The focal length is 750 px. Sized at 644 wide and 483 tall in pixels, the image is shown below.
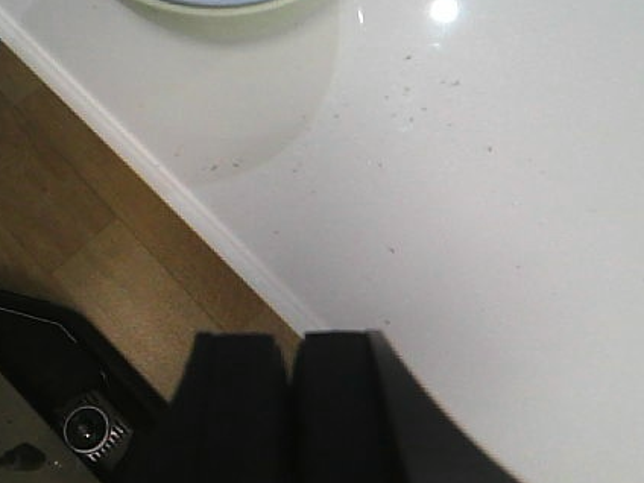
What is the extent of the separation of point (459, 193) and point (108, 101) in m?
0.15

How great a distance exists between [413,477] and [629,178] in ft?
0.88

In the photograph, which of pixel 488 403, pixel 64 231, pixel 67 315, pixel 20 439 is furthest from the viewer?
pixel 64 231

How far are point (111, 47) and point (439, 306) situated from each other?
17.6 cm

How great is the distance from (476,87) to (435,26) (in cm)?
3.3

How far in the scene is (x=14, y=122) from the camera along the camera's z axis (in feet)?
3.70

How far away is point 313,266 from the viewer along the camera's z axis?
300 millimetres

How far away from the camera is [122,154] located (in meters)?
0.31

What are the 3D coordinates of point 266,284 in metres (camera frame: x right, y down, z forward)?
(-0.022, 0.017, 0.297)

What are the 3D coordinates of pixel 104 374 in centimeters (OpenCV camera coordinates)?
(-27.5, 16.7, 94.5)

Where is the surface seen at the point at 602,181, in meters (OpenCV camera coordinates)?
(0.115, -0.025, 0.317)

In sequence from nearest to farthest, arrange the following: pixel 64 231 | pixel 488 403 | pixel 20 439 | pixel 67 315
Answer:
pixel 488 403
pixel 20 439
pixel 67 315
pixel 64 231

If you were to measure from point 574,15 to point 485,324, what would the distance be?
14.5 centimetres

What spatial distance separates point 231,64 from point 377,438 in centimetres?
25.0

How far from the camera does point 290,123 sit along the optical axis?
31.3 centimetres

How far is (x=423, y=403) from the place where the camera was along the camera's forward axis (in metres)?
0.10

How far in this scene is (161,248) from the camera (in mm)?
1095

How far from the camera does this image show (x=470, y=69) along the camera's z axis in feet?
1.07

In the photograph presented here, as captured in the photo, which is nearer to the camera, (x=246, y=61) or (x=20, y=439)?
(x=246, y=61)

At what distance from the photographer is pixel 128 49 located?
31.6cm

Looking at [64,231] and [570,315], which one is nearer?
[570,315]

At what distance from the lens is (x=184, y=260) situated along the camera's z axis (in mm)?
1092
